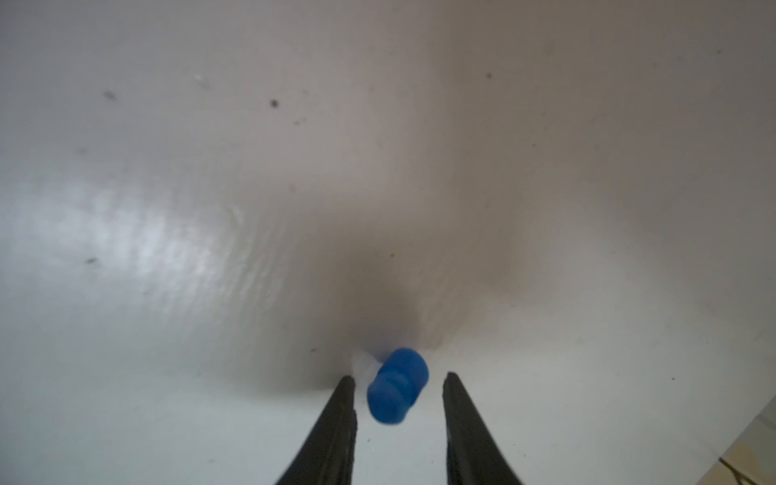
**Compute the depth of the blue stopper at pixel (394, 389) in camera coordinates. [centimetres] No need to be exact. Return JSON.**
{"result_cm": 9}

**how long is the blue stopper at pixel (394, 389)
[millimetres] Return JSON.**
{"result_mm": 27}

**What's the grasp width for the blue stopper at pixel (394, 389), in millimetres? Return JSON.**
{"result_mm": 15}

